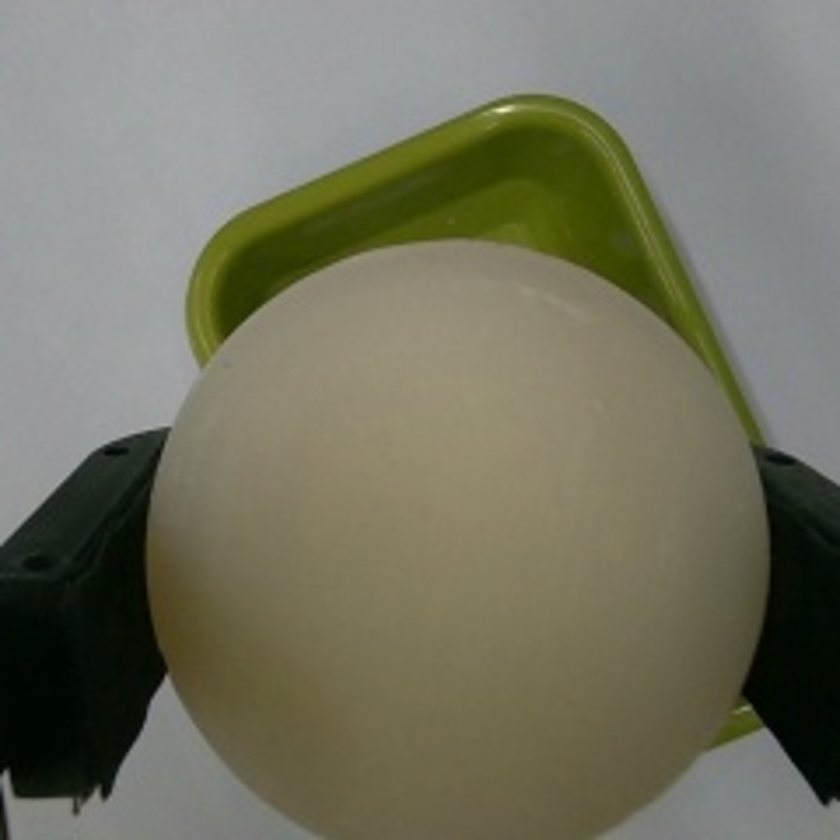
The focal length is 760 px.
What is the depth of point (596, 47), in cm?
18.0
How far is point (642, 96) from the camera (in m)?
0.18
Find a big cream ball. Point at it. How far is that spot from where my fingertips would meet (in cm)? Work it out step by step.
Where the fingertips would meet: pixel (419, 464), depth ≈ 11.2 cm
Big cream ball: pixel (460, 519), depth ≈ 6.8 cm
Forward = object depth - fingertip depth = 6.8 - 11.2 = -4.4 cm
Right of the fingertips ≈ 0.0 cm
Down from the fingertips ≈ 0.2 cm
Straight-line distance = sqrt(forward^2 + right^2 + down^2) = sqrt((-4.4)^2 + 0.0^2 + 0.2^2) = 4.4 cm
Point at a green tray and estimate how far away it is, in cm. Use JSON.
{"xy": [516, 176], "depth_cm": 16.1}
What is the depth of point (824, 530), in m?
0.07
